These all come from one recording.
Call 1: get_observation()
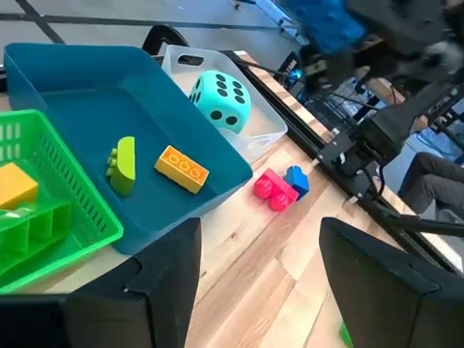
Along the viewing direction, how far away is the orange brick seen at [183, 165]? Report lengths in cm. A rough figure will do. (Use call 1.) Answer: 41 cm
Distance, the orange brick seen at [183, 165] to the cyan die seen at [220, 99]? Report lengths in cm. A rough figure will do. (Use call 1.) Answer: 11 cm
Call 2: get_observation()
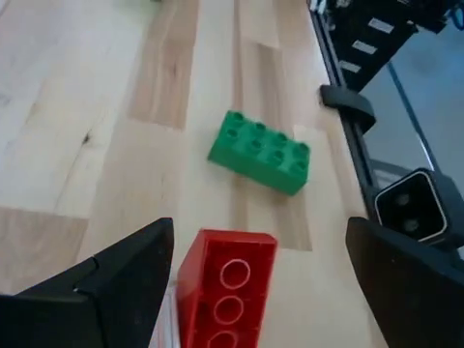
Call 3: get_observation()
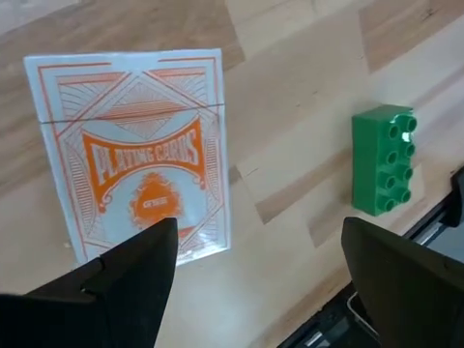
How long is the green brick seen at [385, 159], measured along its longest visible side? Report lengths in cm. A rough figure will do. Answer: 7 cm
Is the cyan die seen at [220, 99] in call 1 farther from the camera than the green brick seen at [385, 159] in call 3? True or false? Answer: True
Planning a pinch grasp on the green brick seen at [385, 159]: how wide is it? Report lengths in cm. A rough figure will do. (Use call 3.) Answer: 4 cm
